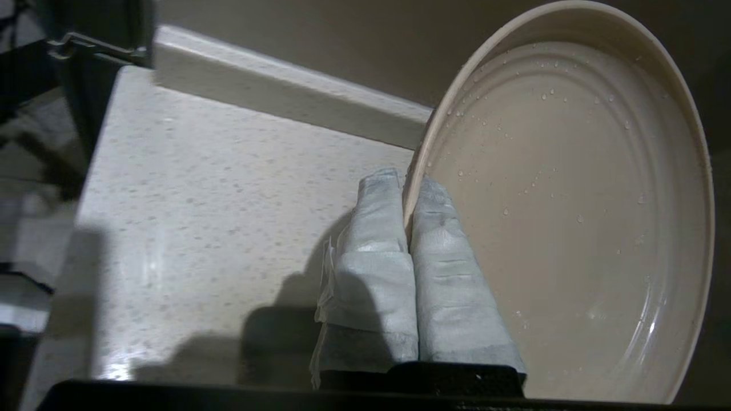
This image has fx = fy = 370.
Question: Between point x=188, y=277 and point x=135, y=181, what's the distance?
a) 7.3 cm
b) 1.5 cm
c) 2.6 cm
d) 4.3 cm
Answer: a

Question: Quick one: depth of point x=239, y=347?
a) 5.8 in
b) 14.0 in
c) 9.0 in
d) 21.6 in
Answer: c

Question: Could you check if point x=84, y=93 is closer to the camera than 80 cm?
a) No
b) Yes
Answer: b

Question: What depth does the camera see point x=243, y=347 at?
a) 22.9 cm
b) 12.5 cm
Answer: a

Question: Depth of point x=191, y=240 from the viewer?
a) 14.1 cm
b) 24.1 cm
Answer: b

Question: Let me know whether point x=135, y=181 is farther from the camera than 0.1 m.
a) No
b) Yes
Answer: b

